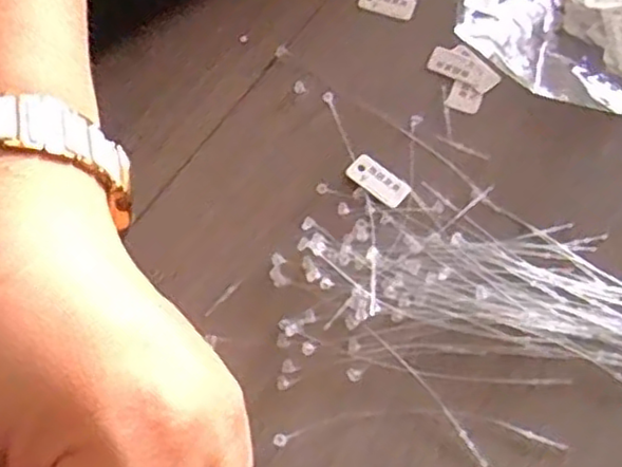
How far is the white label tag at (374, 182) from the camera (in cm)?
28.8
